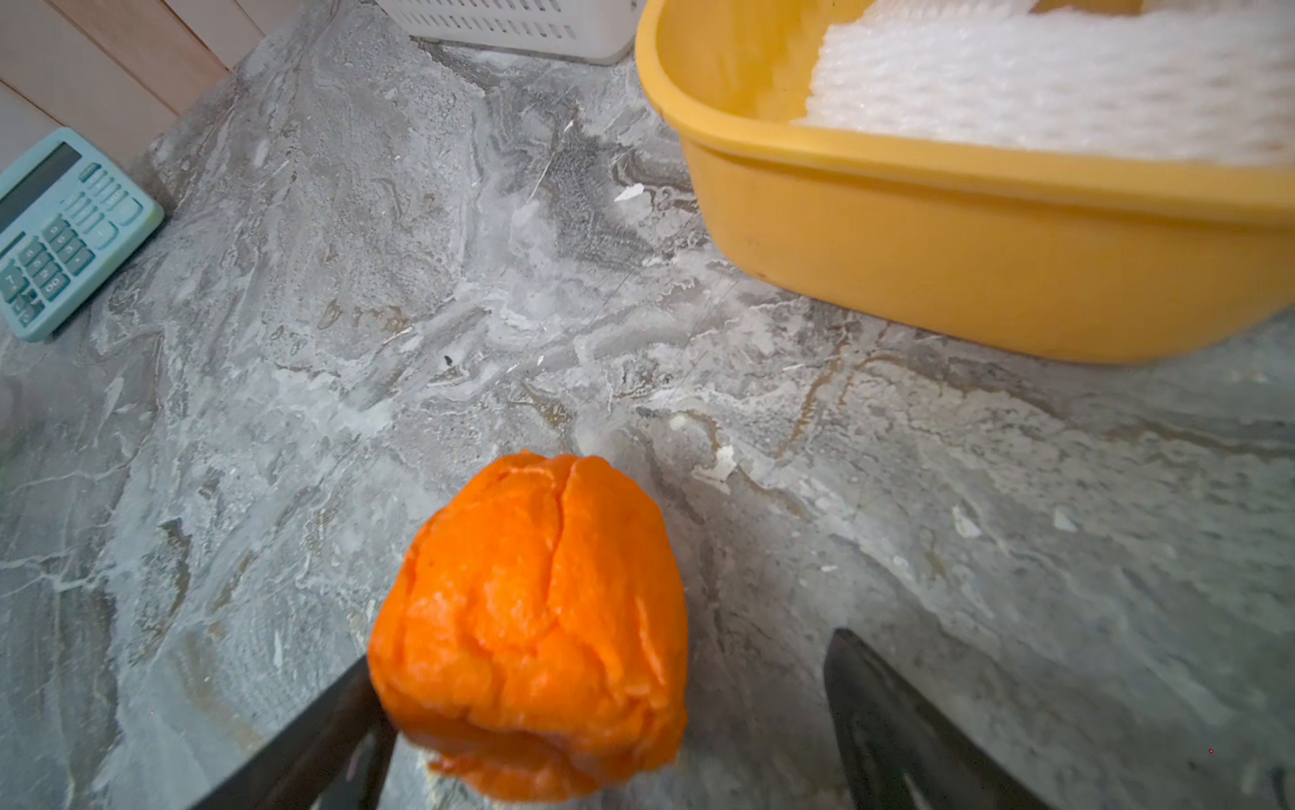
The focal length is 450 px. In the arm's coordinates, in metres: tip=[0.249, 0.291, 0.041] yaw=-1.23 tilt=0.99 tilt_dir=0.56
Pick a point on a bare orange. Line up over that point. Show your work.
Bare orange: pixel (533, 625)
Spot straight below the gripper: (624, 657)
Error right in the picture ≈ -0.006 m
Error up in the picture ≈ 0.004 m
Picture right, in the arm's axes = (cos(yaw), sin(yaw)) = (cos(-1.23), sin(-1.23)) = (0.334, -0.942)
Picture up, in the arm's axes = (-sin(yaw), cos(yaw)) = (0.942, 0.334)
Move = error right · picture right + error up · picture up = -0.006 · (0.334, -0.942) + 0.004 · (0.942, 0.334) = (0.002, 0.007) m
Target = tip + move = (0.249, 0.291) + (0.002, 0.007) = (0.251, 0.298) m
Length of the move = √(0.002² + 0.007²) = 0.007 m
Lined up to begin with (within 0.02 m)? 0.007 < 0.02, so yes
